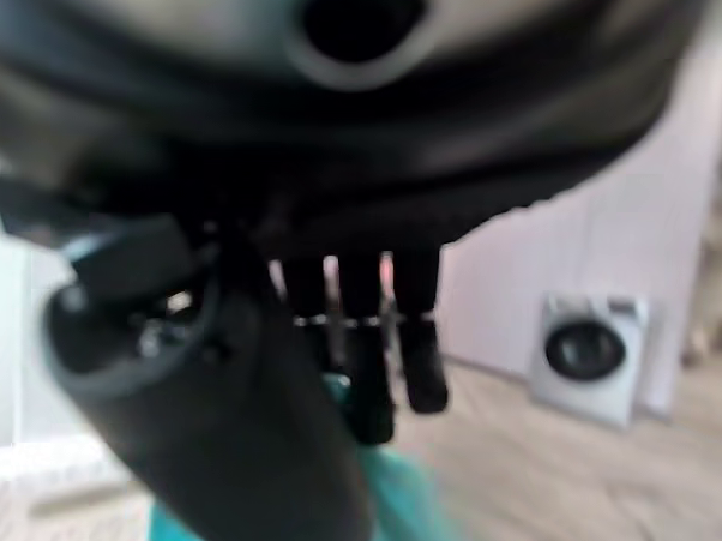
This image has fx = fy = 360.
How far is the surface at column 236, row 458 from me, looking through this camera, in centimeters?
6.6 centimeters
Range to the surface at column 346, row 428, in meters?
0.090 meters
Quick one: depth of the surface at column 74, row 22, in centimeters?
4.4 centimeters
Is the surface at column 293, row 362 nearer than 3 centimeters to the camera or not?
no
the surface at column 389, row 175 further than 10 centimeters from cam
no
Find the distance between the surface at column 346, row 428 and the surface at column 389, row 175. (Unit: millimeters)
63 millimeters
